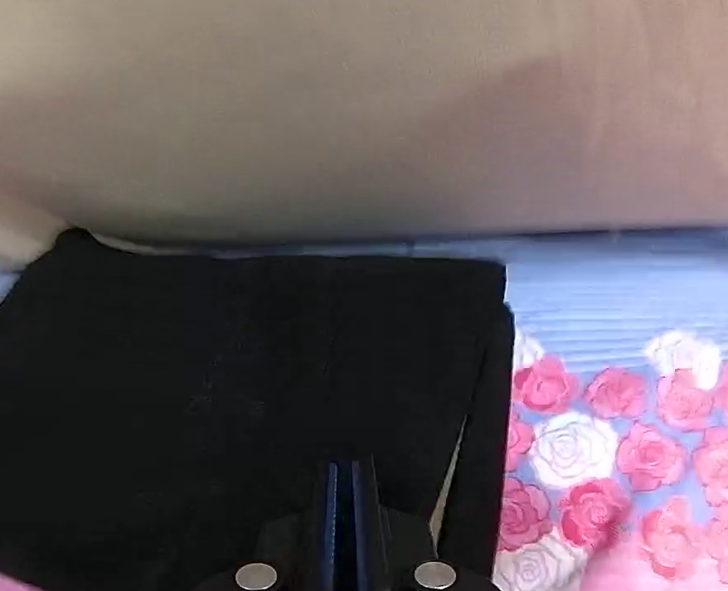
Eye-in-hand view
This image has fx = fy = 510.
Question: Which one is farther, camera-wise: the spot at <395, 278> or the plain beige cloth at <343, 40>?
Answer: spot at <395, 278>

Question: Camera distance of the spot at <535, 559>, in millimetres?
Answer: 161

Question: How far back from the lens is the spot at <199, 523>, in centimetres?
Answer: 17.7

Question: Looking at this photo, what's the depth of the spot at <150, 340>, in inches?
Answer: 9.6

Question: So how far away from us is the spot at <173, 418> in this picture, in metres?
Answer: 0.213

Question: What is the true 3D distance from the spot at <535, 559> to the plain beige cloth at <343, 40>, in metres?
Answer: 0.206

